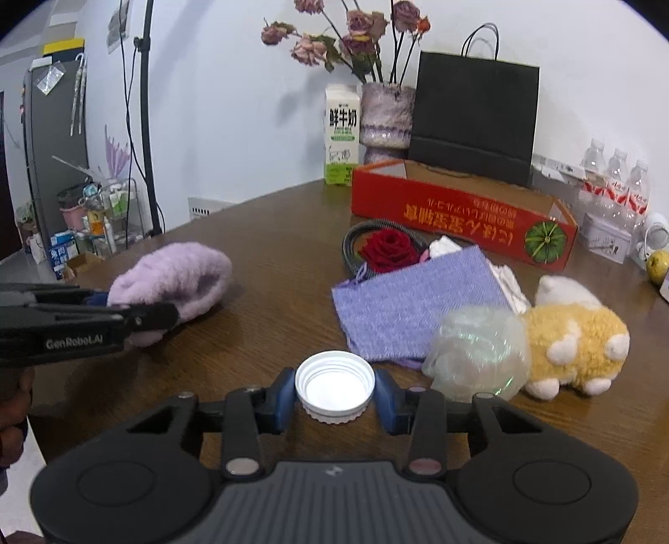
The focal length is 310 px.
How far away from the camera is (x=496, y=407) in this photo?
7.9 cm

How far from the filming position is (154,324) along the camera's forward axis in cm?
18.1

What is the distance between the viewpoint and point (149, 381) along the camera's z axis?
0.574 ft

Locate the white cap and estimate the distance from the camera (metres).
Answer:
(334,384), 0.138 metres

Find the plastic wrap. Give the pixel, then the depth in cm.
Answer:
(477, 351), 14.0 cm

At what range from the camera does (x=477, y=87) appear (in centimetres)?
44.8

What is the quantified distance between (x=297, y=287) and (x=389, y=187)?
0.735 ft

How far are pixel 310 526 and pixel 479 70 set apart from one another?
2.233 ft

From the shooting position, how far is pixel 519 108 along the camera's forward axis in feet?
1.378

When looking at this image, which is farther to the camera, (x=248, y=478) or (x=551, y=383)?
(x=551, y=383)

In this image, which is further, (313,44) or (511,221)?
(313,44)

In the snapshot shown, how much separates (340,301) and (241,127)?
938 mm

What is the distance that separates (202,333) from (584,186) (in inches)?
27.55

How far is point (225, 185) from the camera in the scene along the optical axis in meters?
1.059

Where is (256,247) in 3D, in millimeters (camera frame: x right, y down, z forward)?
(-93, -64, 354)

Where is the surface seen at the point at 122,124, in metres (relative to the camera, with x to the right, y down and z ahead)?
(-1.244, -1.035, 1.266)

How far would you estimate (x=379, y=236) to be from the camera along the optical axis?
29.6 cm

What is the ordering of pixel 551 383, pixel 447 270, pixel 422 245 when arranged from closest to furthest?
pixel 551 383
pixel 447 270
pixel 422 245

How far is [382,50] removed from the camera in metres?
0.580
